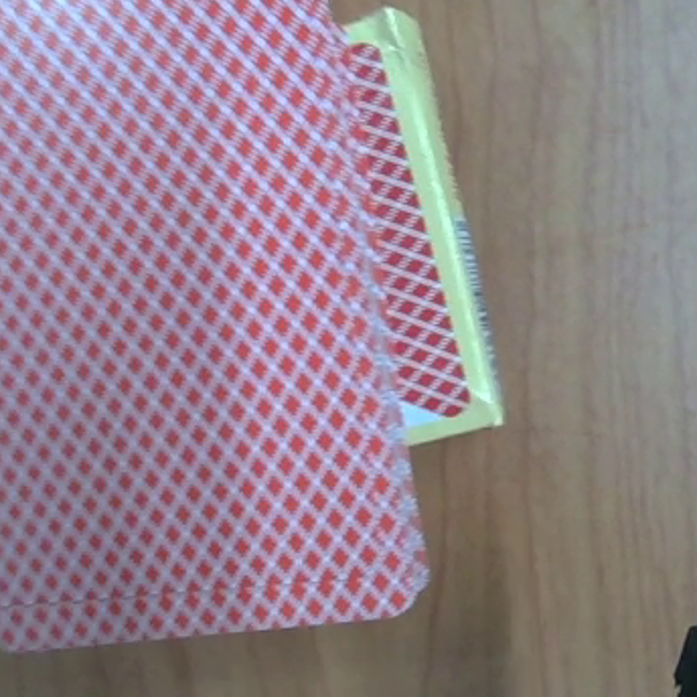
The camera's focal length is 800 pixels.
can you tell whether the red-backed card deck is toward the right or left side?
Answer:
left
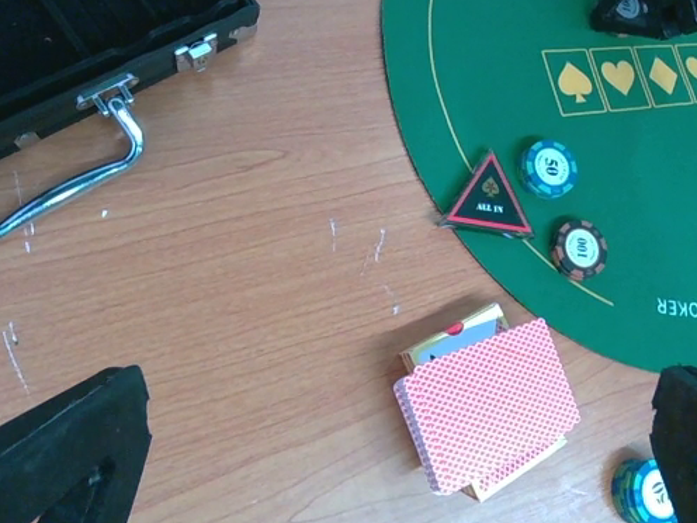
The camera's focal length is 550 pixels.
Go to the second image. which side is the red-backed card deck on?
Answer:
right
